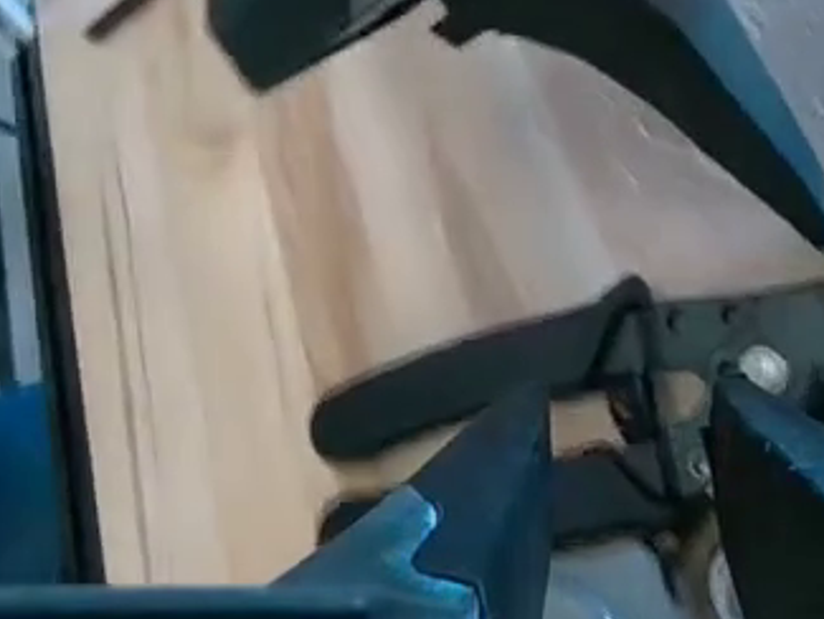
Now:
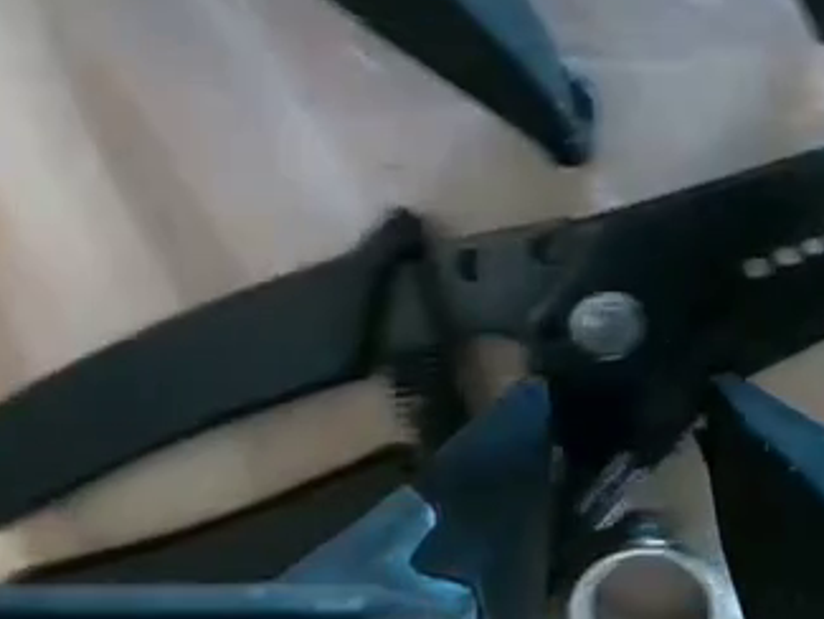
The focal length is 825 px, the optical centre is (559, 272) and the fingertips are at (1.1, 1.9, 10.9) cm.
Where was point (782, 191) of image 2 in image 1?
out of view
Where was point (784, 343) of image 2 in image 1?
out of view
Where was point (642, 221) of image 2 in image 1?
[798, 299]
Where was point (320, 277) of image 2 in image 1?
[574, 318]
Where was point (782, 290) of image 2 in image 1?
out of view
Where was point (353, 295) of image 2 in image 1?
[595, 331]
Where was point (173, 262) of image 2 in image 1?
[476, 300]
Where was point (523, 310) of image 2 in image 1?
[709, 355]
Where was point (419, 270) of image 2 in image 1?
[641, 318]
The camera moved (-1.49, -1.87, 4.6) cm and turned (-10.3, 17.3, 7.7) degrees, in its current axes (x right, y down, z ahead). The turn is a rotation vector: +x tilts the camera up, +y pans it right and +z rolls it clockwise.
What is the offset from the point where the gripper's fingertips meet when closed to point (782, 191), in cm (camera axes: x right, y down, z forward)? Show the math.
In image 1: out of view, so can't triangulate
Estimated depth ~ 10.4 cm
Right of the camera = (x - centre x) * depth / focal length = (782 - 559) * 10.4 / 825 = 2.8 cm
Down from the camera = (y - centre y) * depth / focal length = (191 - 272) * 10.4 / 825 = -1.0 cm
Offset = (right, down, depth) - fingertips = (2.8, -1.0, 10.4) - (1.1, 1.9, 10.9) = (1.7, -2.9, -0.5) cm
If I closed now, would that point be between the fingertips? no
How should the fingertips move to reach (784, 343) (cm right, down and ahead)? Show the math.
In image 1: out of view, so can't triangulate
Estimated depth ~ 10.5 cm
Right of the camera = (x - centre x) * depth / focal length = (784 - 559) * 10.5 / 825 = 2.9 cm
Down from the camera = (y - centre y) * depth / focal length = (343 - 272) * 10.5 / 825 = 0.9 cm
Offset = (right, down, depth) - fingertips = (2.9, 0.9, 10.5) - (1.1, 1.9, 10.9) = (1.8, -1.0, -0.4) cm
If I closed now, would that point be between the fingertips? maybe
